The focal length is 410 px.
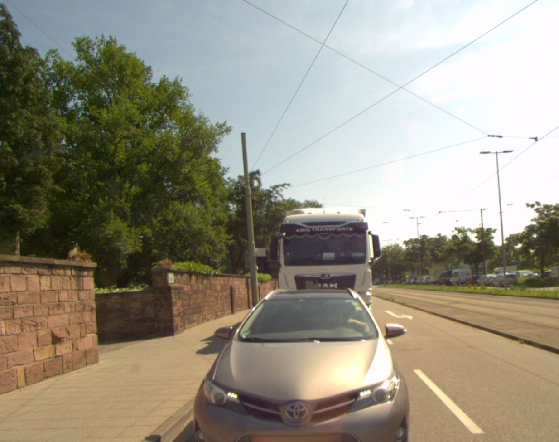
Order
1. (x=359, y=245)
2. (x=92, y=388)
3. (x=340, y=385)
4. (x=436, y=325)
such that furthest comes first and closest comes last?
(x=436, y=325), (x=359, y=245), (x=92, y=388), (x=340, y=385)

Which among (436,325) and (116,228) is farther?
(116,228)

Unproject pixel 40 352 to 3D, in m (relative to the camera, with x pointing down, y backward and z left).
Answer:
(2.14, -6.88, 3.73)

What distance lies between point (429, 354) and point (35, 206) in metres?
13.9

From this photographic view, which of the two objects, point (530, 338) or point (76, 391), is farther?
point (530, 338)

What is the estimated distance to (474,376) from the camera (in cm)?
631

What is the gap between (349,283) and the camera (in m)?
10.3

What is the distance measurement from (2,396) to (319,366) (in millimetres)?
5135

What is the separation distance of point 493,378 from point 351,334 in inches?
130

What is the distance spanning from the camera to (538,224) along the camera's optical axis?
43703 millimetres

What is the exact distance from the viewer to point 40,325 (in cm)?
701

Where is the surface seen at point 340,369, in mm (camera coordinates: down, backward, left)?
(1305, -3449, -558)

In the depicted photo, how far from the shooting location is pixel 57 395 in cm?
632

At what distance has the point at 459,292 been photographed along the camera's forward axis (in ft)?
112

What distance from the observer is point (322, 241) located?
1080 cm

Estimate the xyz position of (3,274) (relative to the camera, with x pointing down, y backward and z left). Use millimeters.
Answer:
(829, -6470, 3883)

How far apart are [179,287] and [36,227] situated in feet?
18.1

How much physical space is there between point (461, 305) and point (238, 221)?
21.7m

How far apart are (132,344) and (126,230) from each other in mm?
13869

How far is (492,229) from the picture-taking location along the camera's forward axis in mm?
61063

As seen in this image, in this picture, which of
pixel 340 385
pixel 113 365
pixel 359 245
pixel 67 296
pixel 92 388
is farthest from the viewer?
pixel 359 245

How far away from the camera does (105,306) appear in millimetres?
13420
